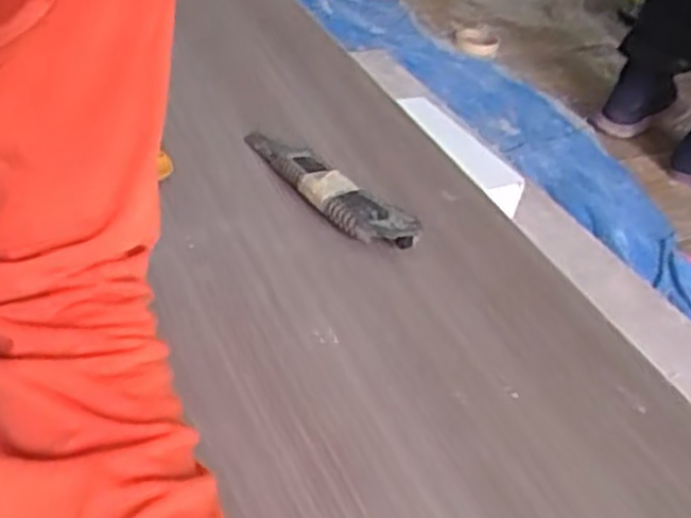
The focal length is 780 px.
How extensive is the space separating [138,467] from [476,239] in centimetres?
32.1

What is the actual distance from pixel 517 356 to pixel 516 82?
3.914ft

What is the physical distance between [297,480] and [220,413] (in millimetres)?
52

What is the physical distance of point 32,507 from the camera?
10.44 inches

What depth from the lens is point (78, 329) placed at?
299 mm

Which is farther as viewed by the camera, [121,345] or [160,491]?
[121,345]

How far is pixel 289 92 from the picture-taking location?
65.3cm

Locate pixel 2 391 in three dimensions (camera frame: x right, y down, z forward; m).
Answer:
(-0.135, 0.052, 0.291)

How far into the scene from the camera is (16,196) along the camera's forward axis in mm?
298

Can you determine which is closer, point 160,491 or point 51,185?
point 160,491

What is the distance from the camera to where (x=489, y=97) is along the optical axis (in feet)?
5.011

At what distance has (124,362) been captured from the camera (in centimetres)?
29.8

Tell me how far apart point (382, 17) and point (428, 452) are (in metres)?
1.519

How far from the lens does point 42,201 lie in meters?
0.300

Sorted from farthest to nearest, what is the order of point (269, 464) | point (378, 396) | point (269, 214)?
point (269, 214)
point (378, 396)
point (269, 464)

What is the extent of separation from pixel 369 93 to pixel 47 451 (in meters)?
0.470

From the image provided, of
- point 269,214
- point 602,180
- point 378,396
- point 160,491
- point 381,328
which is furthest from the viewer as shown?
point 602,180

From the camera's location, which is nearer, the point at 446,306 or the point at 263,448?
the point at 263,448

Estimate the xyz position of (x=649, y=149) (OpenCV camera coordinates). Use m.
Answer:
(0.511, -0.181, 1.463)

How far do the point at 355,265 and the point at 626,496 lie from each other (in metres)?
0.194

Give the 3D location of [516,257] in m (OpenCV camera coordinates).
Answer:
(0.106, 0.001, 0.519)

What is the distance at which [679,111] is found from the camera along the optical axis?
1.598m

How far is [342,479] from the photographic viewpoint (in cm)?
35.2
